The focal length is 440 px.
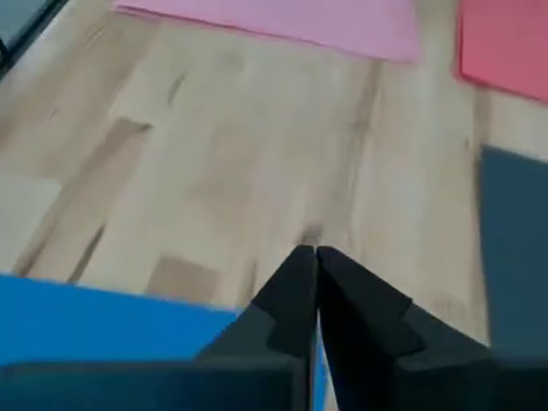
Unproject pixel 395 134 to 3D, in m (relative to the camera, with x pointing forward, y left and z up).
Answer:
(0.380, -0.106, 0.062)

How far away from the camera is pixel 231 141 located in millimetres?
357

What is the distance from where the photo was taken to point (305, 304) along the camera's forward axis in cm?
7.3

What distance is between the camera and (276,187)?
1.113 ft

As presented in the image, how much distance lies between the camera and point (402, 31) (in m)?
0.451

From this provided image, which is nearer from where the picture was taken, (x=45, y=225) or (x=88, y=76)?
(x=45, y=225)

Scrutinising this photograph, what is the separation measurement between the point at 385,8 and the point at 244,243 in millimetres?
318

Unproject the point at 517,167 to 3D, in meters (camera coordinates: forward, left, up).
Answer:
(0.376, -0.211, 0.033)

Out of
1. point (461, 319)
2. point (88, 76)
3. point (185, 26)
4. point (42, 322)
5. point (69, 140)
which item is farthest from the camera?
point (185, 26)

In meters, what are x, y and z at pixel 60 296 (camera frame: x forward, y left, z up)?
(0.280, 0.136, -0.058)

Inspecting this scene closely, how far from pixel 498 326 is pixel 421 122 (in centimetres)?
18.3

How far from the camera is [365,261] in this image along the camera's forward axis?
31.7 centimetres

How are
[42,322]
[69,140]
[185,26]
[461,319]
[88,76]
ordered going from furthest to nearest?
[185,26]
[88,76]
[69,140]
[461,319]
[42,322]

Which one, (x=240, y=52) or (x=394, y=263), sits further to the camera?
(x=240, y=52)

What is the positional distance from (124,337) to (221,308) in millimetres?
62

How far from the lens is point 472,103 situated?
0.410 m

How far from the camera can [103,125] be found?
1.152ft

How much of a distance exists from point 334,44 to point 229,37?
103mm

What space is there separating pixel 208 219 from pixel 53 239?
0.105m

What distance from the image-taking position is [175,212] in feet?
1.046

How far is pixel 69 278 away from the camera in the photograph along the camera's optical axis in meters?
0.287

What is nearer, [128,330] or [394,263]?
[128,330]
